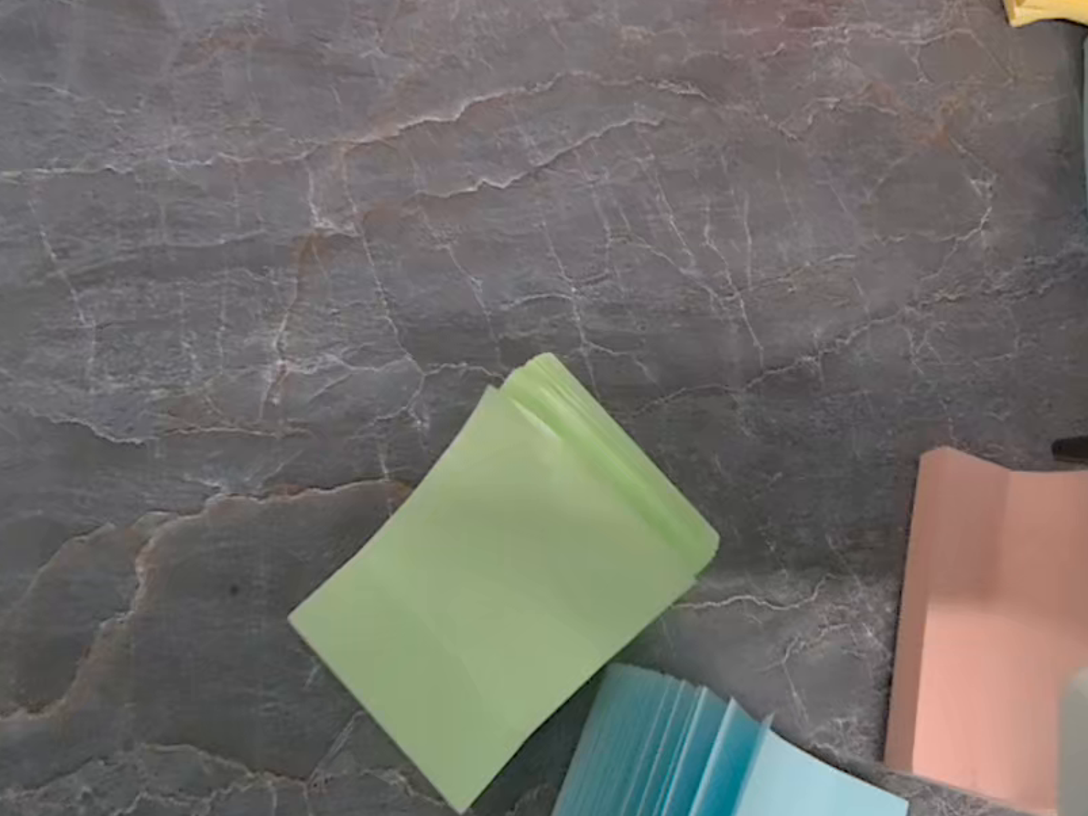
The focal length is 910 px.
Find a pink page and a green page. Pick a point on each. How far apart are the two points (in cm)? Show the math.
Pink page: at (1062, 568), depth: about 24.3 cm
Green page: at (548, 540), depth: about 17.6 cm
Difference in the image plane: about 13.1 cm
Depth difference = 24.3 - 17.6 = 6.7 cm
Total distance = sqrt(difference in the image plane^2 + depth difference^2) = sqrt(13.1^2 + 6.7^2) = 14.7 cm
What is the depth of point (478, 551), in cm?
18.3
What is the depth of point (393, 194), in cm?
22.7
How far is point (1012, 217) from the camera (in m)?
0.280
